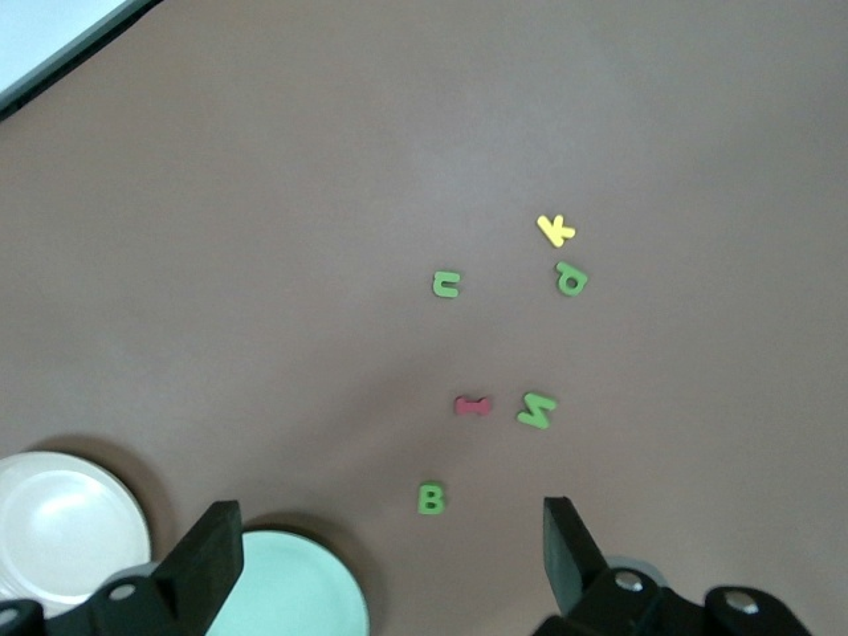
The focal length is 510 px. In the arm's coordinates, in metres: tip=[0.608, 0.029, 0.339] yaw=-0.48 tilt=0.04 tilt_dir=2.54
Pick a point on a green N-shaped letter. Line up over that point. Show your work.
Green N-shaped letter: at (537, 403)
Going straight down, the gripper lands at: (425, 342)
Offset right in the picture: about 0.108 m
Offset up in the picture: about -0.060 m
Picture right, in the arm's axes = (cos(yaw), sin(yaw)) = (cos(-0.48), sin(-0.48)) = (0.887, -0.462)
Picture up, in the arm's axes = (-sin(yaw), cos(yaw)) = (0.462, 0.887)
Move = offset right * picture right + offset up * picture up = 0.108 * (0.887, -0.462) + (-0.060) * (0.462, 0.887) = (0.068, -0.103) m
Target = tip + move = (0.608, 0.029) + (0.068, -0.103) = (0.676, -0.074) m
Length of the move = sqrt(0.068^2 + (-0.103)^2) = 0.123 m
Already lined up (within 0.02 m)? 0.123 >= 0.02, so no
